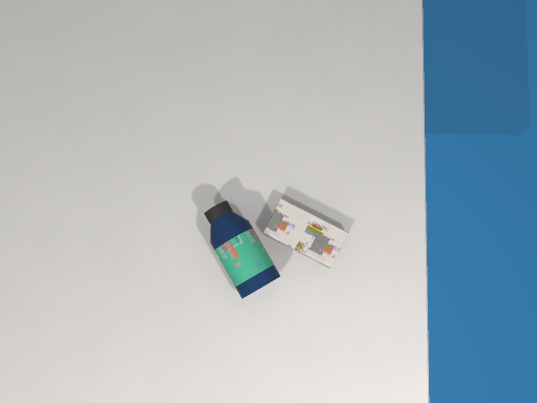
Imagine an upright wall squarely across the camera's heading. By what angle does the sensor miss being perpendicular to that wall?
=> 8°
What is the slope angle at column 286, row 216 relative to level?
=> 0°
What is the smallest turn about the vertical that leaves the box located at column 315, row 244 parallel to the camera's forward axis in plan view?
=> 67°
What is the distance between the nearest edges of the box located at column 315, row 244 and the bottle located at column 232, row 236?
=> 0.8 centimetres
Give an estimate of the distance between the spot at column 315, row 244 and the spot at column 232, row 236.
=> 9.8 centimetres
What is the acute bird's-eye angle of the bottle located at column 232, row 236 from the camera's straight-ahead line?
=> 34°
